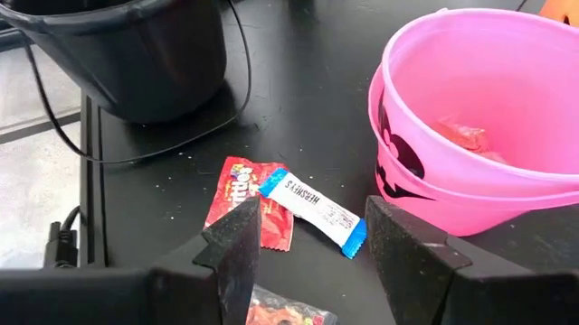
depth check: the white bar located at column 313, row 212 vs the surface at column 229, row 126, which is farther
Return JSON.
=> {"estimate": "surface at column 229, row 126"}
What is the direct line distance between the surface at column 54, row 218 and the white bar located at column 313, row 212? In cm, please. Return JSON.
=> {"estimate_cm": 135.2}
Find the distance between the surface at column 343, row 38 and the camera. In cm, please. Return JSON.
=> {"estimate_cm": 39.6}
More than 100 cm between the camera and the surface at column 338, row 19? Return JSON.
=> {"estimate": false}
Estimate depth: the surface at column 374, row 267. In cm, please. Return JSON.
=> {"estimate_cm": 22.5}
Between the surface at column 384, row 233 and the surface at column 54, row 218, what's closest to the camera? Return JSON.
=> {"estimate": "surface at column 384, row 233"}
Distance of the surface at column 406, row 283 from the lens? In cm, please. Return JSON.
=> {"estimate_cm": 7.9}
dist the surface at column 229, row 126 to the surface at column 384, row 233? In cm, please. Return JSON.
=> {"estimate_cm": 25.2}
